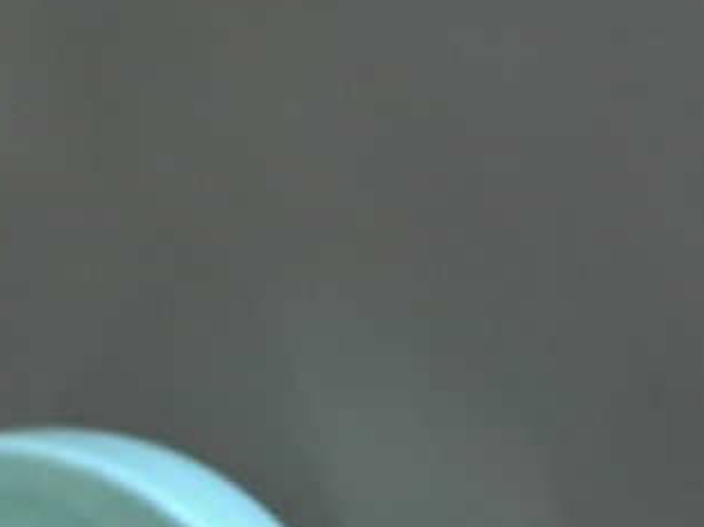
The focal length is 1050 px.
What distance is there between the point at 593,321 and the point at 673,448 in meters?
0.028

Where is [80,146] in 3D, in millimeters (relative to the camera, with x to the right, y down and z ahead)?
(-61, -26, 235)

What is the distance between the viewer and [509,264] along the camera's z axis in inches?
8.24

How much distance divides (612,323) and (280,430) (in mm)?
74

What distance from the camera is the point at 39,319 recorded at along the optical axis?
244mm

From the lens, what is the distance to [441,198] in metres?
0.212

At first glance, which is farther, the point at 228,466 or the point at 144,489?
the point at 228,466

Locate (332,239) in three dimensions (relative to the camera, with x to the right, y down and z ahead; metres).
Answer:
(-0.004, -0.005, 0.220)

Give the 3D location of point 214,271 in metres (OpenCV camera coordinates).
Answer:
(-0.030, 0.002, 0.229)

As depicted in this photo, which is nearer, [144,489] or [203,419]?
[144,489]

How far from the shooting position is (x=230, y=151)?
0.224m

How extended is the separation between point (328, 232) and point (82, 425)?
7.5 cm

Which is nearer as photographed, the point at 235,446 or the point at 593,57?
the point at 593,57

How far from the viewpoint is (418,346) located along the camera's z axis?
0.713 feet

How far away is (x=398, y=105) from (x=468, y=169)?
0.019 m

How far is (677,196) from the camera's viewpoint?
0.650ft

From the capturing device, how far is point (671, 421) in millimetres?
204

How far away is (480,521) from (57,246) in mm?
111

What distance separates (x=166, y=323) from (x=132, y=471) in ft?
0.134

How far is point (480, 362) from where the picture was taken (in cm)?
21.4

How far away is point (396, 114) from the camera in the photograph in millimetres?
212
